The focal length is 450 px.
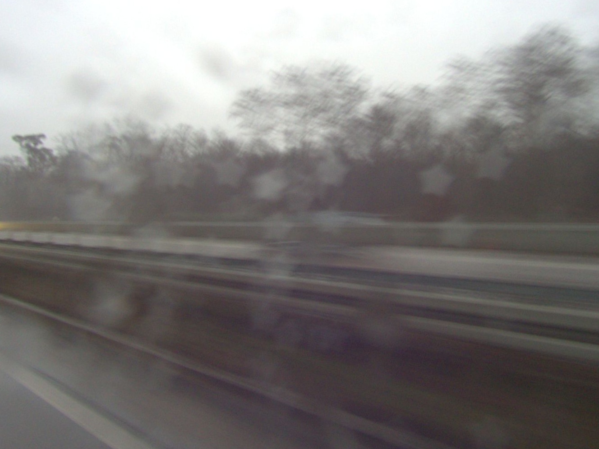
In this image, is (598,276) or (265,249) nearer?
(598,276)

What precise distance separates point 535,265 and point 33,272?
10475mm

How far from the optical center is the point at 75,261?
26.0ft

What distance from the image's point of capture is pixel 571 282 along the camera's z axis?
11.5 feet

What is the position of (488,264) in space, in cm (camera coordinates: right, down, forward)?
(147, 30, 351)

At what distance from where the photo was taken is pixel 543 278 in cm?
348

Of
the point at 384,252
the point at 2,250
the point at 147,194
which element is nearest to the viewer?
the point at 384,252

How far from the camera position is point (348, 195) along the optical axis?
4.23 m

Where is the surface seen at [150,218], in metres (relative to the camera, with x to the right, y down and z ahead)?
(-17.63, -0.65, 53.51)

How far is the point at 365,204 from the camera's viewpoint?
4108 mm

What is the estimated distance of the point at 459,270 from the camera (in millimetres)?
3816

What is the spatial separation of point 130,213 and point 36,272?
56.3 m

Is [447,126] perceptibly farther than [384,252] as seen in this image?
Yes

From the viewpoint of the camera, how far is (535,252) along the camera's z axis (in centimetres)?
318

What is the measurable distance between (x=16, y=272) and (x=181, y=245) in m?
6.14

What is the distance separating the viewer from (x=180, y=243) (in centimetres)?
615

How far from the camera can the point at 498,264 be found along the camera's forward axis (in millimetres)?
3516

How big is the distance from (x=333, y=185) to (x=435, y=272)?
1250mm

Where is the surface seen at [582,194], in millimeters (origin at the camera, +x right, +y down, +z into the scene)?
(1920, -200, 3026)

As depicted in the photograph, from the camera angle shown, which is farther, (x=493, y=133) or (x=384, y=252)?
(x=493, y=133)

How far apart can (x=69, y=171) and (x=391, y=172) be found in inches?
107

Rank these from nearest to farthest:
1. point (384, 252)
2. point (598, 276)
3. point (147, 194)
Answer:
point (598, 276), point (384, 252), point (147, 194)

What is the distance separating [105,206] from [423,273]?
227 feet
